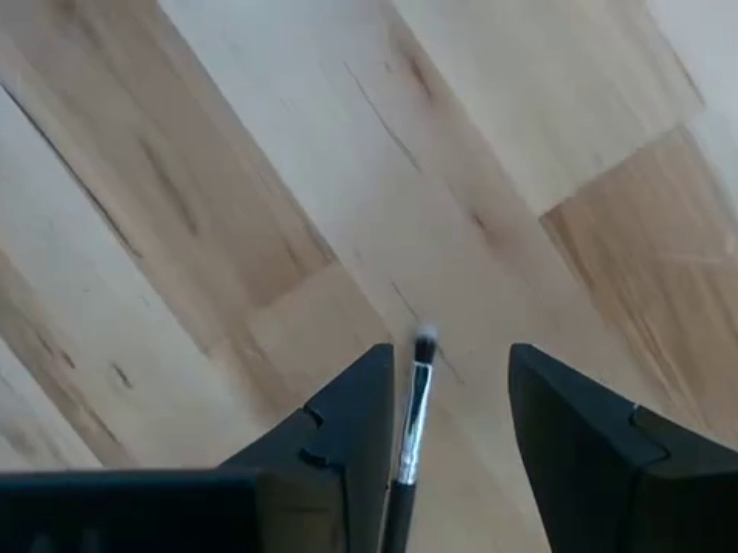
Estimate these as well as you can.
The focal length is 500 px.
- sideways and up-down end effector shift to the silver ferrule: Left by 0.010m, down by 0.020m.
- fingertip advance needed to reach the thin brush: 0.009m.
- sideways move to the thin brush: Left by 0.008m.
